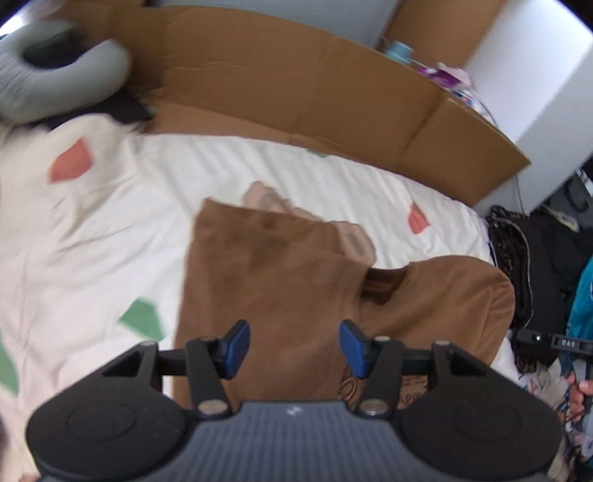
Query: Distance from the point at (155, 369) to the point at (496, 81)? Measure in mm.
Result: approx. 709 millimeters
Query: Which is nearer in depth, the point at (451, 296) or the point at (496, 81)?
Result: the point at (451, 296)
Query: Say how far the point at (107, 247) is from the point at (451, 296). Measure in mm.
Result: approx. 426 millimeters
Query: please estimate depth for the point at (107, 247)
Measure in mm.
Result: approx. 248 millimeters
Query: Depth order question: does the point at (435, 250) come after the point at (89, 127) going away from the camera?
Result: yes
